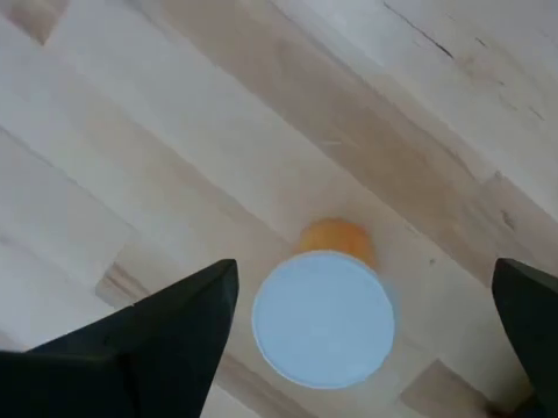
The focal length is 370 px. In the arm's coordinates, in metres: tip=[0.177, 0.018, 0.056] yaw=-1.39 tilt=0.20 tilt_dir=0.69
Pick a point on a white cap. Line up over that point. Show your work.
White cap: pixel (324, 316)
Spot straight below the gripper: (369, 272)
Error right in the picture ≈ -0.014 m
Error up in the picture ≈ -0.015 m
Picture right, in the arm's axes = (cos(yaw), sin(yaw)) = (cos(-1.39), sin(-1.39)) = (0.180, -0.984)
Picture up, in the arm's axes = (-sin(yaw), cos(yaw)) = (0.984, 0.180)
Move = error right × picture right + error up × picture up = -0.014 × (0.180, -0.984) + (-0.015) × (0.984, 0.180) = (-0.017, 0.011) m
Goal = tip + move = (0.177, 0.018) + (-0.017, 0.011) = (0.160, 0.029) m
Distance to move = √((-0.017)² + 0.011²) = 0.02025 m
Lined up before moving (within 0.02 m)? 0.02025 ≥ 0.02, so no
